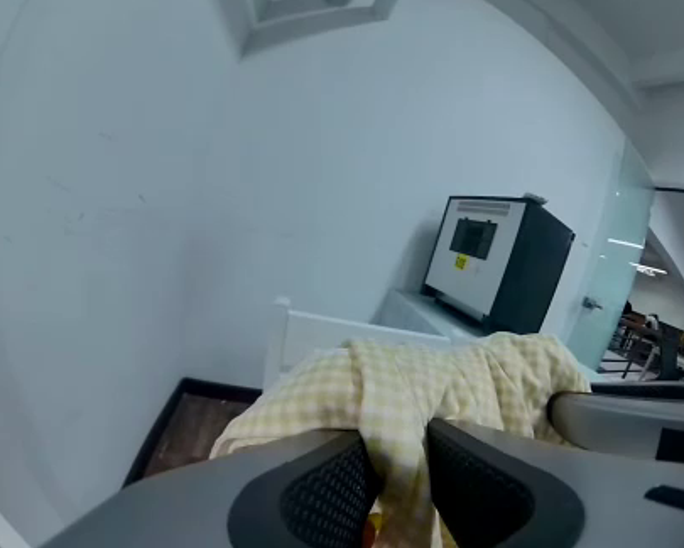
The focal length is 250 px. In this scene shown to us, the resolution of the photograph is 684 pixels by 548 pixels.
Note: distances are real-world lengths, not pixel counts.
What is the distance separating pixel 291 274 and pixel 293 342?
0.735 metres

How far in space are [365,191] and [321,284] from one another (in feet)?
1.493

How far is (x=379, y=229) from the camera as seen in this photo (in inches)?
44.84

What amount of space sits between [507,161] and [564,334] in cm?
134.2

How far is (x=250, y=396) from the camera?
1.250 meters

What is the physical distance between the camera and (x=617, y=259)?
1355mm

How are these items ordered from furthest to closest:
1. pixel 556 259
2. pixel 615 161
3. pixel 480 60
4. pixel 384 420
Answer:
pixel 615 161, pixel 480 60, pixel 556 259, pixel 384 420

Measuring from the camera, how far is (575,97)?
107.5cm

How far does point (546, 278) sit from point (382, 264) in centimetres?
70.5

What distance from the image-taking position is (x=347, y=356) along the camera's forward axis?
10.5cm

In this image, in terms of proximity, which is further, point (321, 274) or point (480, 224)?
point (321, 274)

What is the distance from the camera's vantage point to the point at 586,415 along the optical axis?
70 mm

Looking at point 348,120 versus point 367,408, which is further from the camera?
point 348,120

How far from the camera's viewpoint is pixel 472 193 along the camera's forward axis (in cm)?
114.8

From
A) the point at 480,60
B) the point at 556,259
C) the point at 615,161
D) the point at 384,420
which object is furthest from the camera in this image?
the point at 615,161

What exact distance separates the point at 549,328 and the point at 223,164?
210.9 centimetres

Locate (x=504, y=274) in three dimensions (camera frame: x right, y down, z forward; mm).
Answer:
(502, -3, 690)

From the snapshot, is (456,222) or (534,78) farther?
(534,78)

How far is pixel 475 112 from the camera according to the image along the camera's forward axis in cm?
106.2

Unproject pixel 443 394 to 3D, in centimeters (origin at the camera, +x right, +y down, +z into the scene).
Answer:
(4.3, 5.4, 9.9)

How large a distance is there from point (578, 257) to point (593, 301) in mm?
390

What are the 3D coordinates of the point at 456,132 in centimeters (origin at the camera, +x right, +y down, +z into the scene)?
(52.7, -70.5, 107.8)

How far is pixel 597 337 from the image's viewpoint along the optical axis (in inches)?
56.91
